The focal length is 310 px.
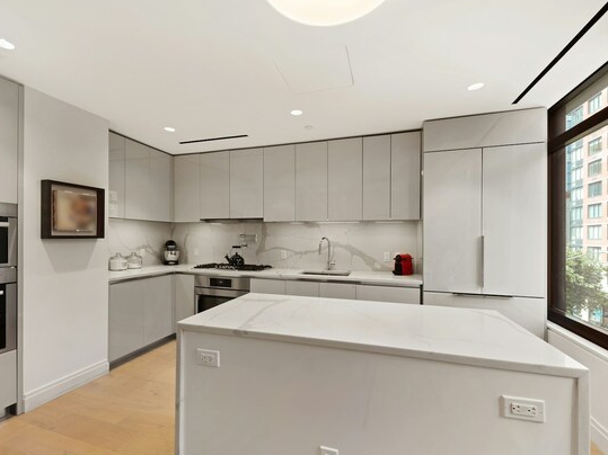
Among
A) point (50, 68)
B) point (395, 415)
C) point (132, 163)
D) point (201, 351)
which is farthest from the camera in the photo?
point (132, 163)

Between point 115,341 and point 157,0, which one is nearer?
point 157,0

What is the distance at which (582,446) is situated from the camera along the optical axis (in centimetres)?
114

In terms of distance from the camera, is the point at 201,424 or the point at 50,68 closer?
the point at 201,424

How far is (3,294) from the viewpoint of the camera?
214 cm

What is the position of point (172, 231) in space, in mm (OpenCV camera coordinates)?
(-2002, 57, 4656)

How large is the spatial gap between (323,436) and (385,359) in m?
0.44

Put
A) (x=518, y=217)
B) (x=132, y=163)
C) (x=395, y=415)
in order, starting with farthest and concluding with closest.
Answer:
(x=132, y=163)
(x=518, y=217)
(x=395, y=415)

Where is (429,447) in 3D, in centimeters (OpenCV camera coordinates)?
(49, 87, 127)

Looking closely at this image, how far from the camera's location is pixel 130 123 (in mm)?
3043

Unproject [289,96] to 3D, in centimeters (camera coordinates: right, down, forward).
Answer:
(-12, -106, 251)

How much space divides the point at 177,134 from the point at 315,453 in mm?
3227

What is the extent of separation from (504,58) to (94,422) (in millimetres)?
3699

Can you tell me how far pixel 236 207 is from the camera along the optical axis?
4.04m

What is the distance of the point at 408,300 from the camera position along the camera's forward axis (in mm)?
3111

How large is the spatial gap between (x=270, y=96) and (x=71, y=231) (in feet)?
6.50

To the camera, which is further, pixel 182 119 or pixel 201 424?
pixel 182 119

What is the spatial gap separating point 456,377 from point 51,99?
330 cm

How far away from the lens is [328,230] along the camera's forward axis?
4.05 metres

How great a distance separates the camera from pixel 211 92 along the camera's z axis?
2.42 meters

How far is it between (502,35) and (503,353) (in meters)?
1.67

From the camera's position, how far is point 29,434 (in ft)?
6.74

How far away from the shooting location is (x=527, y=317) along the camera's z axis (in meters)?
2.82
